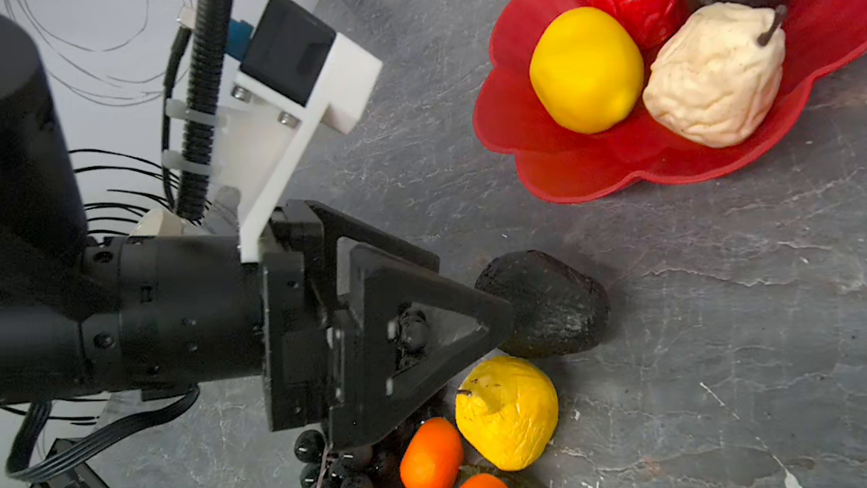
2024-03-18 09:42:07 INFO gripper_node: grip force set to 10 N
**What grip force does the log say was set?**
The log says the grip force was set to 10 N.

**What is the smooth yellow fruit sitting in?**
A red, wavy-edged bowl

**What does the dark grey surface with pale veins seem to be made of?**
Stone, or something stone-look

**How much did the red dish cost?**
Can't tell from the photo

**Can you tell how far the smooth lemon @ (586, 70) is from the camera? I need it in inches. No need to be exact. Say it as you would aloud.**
Thirteen inches.

